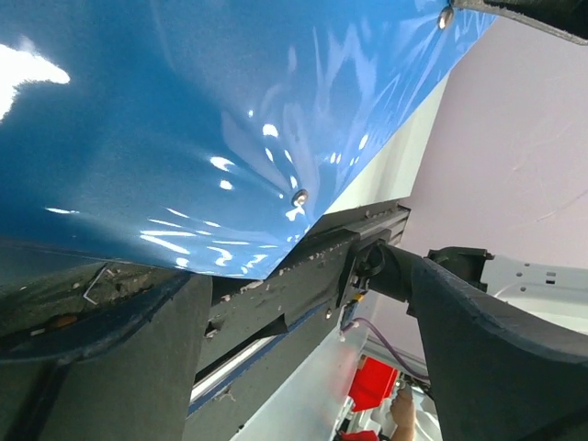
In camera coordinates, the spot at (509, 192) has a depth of 70.9 centimetres.
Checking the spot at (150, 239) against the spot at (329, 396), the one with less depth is the spot at (150, 239).
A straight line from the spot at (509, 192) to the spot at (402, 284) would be 38.7 centimetres long.
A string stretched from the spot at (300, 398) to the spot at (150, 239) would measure 38.5 centimetres.
